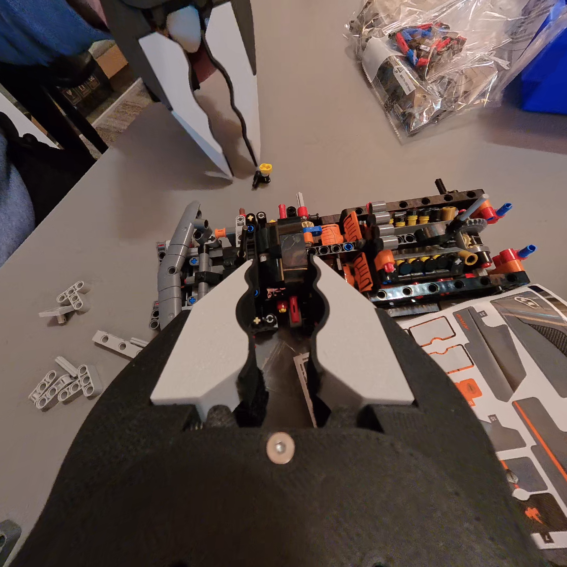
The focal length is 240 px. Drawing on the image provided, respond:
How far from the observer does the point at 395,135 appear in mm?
236

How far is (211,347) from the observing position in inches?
3.03

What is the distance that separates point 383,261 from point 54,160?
1.548ft

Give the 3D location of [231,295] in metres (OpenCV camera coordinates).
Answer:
(-0.022, 0.005, 0.100)

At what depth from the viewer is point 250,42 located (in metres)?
0.174

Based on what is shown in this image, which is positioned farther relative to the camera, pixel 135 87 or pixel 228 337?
pixel 135 87

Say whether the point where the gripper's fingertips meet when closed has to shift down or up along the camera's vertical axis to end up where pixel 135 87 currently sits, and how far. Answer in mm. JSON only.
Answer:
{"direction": "up", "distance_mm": 1355}

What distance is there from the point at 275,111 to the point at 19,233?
32.1cm

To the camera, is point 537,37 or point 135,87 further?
point 135,87

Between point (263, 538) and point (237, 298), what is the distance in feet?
0.232

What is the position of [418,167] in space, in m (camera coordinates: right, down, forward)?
(0.124, -0.106, 0.218)

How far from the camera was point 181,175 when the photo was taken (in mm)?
242

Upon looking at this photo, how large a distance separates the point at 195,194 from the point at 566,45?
0.323m

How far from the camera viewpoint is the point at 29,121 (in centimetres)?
128.6

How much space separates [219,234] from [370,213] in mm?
106

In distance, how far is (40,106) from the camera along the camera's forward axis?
40.0cm

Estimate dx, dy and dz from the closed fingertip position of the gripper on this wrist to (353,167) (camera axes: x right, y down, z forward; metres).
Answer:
(0.066, -0.095, 0.073)

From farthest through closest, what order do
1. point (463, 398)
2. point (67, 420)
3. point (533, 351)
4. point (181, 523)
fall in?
point (67, 420) → point (533, 351) → point (463, 398) → point (181, 523)

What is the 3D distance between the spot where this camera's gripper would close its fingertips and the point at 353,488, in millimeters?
121

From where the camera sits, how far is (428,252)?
0.153 meters

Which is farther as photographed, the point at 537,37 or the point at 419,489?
the point at 537,37

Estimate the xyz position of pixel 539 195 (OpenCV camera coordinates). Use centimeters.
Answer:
(21.0, -7.2, 19.5)

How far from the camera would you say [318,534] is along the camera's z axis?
0.039 meters

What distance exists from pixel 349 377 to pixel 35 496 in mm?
214

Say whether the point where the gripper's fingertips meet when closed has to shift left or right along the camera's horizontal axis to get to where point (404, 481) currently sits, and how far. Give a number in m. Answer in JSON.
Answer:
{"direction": "right", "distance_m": 0.022}

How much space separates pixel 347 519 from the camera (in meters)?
0.041

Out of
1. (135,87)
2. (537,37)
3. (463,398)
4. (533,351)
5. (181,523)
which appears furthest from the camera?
(135,87)
